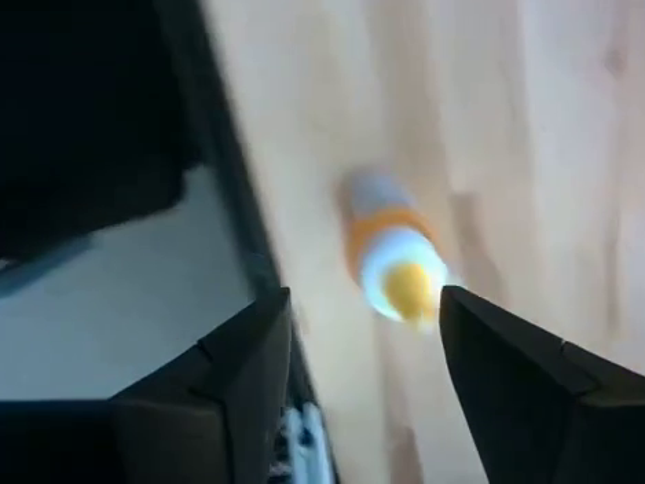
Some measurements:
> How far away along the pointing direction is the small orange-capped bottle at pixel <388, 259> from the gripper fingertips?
The small orange-capped bottle at pixel <388, 259>: 33 mm.
